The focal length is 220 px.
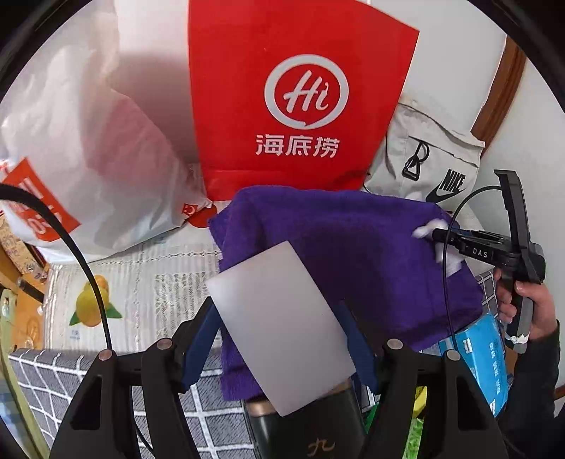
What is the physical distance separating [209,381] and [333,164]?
0.274 m

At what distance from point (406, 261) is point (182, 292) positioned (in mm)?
288

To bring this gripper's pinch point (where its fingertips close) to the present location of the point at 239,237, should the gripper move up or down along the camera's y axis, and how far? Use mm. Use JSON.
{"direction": "up", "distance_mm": 43}

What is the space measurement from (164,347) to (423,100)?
1.327 ft

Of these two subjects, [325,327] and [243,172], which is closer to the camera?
[325,327]

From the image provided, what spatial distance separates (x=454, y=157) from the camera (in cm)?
26.7

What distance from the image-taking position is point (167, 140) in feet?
0.661

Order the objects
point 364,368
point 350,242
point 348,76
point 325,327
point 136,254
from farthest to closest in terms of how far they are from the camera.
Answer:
point 350,242
point 136,254
point 348,76
point 325,327
point 364,368

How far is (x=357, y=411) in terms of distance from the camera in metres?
0.119

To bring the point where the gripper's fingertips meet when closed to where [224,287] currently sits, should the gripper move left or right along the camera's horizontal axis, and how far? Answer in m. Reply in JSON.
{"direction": "left", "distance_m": 0.026}

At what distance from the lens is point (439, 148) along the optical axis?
0.823 feet

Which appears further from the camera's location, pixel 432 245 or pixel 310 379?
pixel 432 245

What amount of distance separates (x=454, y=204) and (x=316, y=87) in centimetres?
38.9

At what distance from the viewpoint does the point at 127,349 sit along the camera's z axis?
164 mm

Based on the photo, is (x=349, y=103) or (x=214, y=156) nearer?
(x=349, y=103)

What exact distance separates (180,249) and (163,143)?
4.90 inches

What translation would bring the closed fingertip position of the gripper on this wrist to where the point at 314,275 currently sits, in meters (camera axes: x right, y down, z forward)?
(0.040, -0.002, 0.107)

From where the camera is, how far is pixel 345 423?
0.365ft

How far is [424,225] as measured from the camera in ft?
0.978

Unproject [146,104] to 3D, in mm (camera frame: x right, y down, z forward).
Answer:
(-205, -219, 235)

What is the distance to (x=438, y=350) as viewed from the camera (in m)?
0.203

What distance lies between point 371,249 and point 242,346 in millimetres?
230

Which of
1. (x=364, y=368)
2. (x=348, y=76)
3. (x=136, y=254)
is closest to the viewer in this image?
(x=364, y=368)

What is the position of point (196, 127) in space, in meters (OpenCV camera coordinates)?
(-0.087, -0.124, 0.192)

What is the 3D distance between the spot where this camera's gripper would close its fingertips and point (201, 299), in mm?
116

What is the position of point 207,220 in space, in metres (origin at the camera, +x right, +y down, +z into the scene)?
(-0.088, -0.032, 0.260)

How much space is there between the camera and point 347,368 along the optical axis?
9.3 cm
